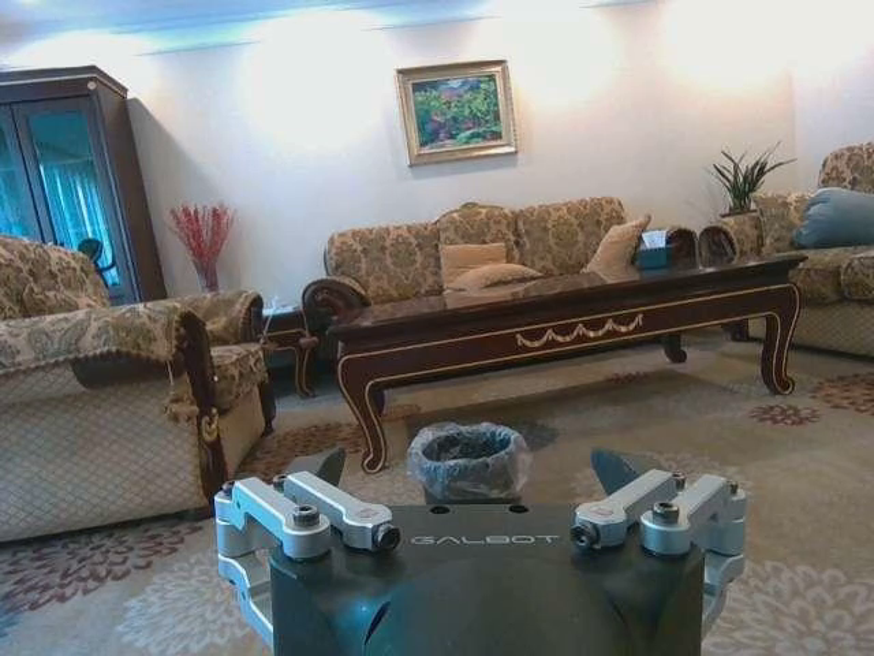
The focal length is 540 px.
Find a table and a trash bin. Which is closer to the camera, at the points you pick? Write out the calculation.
Table: pixel (574, 328), depth ≈ 185.8 cm
Trash bin: pixel (469, 461), depth ≈ 109.9 cm
Compare the depths: 109.9 < 185.8
Closer: trash bin
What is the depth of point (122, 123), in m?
3.44
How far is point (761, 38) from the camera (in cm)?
401.3
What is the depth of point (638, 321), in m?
1.89
